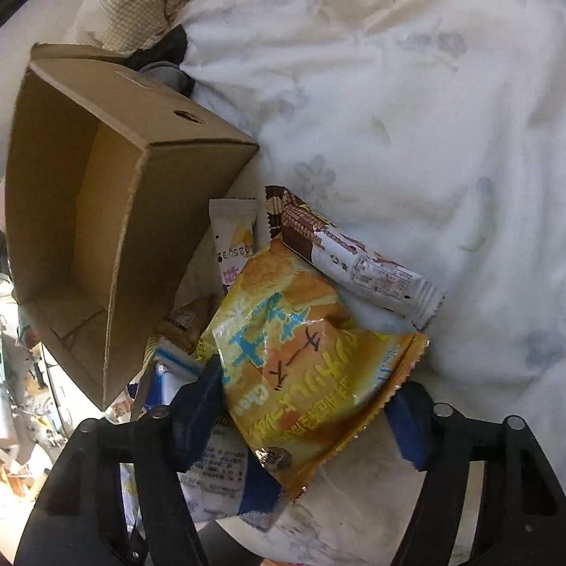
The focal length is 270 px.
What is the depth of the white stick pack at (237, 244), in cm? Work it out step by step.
Real size ≈ 2.2 cm
Edge pixels: (214, 244), (253, 244)
Size in pixels = 253 - 214 = 39 px
Distance from the camera = focal length * real size / size in pixels = 270 * 2.2 / 39 = 15.2 cm
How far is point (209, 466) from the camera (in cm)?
8.7
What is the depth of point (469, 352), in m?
0.086
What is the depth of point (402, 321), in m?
0.104
